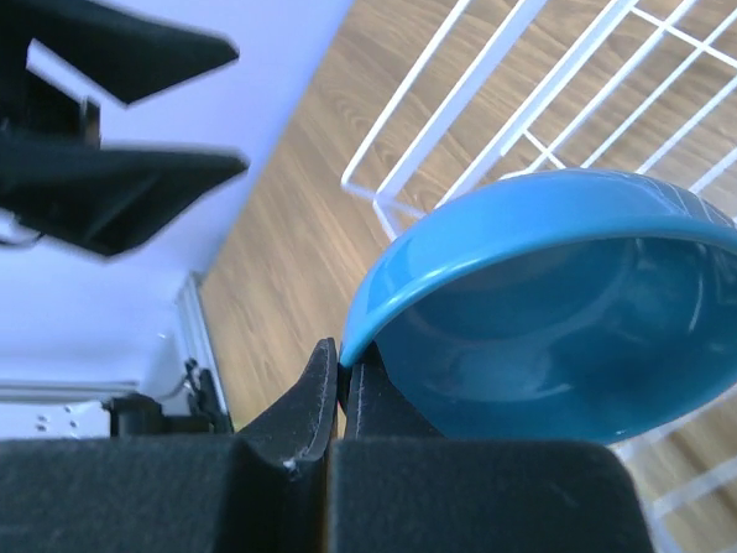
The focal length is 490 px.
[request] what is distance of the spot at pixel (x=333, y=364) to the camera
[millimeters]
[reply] 120 mm.
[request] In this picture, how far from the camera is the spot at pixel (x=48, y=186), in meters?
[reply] The spot at pixel (x=48, y=186) sits about 0.20 m away.
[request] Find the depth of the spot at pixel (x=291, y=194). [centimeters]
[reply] Approximately 62 cm.
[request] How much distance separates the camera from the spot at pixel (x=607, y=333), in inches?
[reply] Around 6 in.
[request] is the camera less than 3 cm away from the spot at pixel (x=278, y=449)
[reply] no
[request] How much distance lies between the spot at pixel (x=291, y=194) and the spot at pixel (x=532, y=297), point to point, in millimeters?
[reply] Estimated: 488 mm.
